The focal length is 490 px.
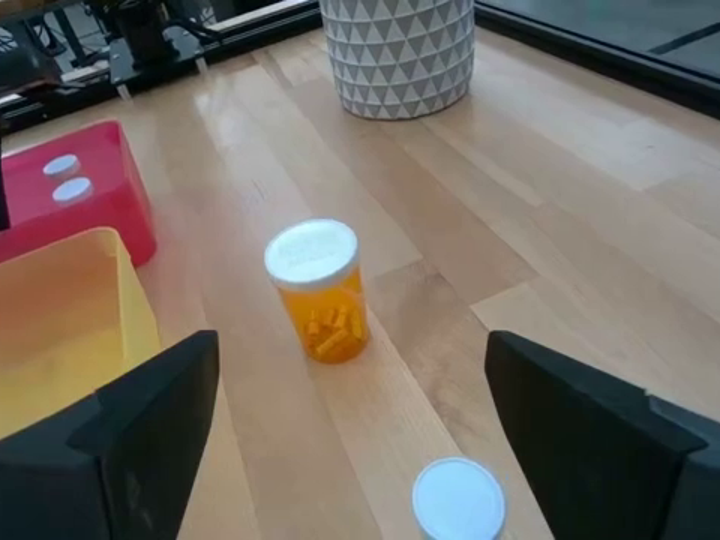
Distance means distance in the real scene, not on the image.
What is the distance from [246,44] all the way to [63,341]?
52.5cm

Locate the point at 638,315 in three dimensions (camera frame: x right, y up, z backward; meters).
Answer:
(0.139, -0.023, -0.257)

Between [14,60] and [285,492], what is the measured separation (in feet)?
0.949

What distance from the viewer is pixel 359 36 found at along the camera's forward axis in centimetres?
40.5

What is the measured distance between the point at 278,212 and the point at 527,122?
8.59 inches

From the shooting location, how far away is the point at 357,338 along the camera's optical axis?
25.5 cm

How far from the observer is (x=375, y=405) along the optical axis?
237mm

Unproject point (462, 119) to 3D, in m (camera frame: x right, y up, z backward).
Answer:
(0.088, 0.131, -0.430)

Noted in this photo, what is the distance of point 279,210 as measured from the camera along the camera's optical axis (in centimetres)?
37.1

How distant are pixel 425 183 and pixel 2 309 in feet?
0.967

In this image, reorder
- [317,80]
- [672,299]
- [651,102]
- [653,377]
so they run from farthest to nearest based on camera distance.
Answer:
[317,80] → [651,102] → [672,299] → [653,377]

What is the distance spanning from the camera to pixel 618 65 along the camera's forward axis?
439mm

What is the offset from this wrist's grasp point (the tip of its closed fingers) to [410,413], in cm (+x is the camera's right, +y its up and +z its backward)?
(2.4, -5.0, -12.3)

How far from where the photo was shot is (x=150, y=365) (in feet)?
0.263

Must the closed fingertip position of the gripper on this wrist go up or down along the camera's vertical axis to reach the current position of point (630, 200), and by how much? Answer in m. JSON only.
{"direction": "up", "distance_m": 0.062}

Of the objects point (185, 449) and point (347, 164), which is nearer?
point (185, 449)

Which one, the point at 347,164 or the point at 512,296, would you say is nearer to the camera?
the point at 512,296

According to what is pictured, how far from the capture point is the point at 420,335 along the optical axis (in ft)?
0.873

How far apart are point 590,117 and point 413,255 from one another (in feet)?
0.677

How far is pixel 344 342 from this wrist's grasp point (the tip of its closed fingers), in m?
0.144

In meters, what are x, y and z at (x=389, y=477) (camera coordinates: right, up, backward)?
(0.012, -0.090, -0.211)

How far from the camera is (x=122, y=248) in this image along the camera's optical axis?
257mm

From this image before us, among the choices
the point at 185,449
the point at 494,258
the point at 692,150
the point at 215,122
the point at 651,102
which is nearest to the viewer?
the point at 185,449

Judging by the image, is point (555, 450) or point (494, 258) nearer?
point (555, 450)

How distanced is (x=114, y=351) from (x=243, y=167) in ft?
0.690

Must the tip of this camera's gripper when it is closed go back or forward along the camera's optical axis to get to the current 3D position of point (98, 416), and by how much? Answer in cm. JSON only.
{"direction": "back", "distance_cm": 4.8}

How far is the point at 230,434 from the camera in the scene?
236 mm
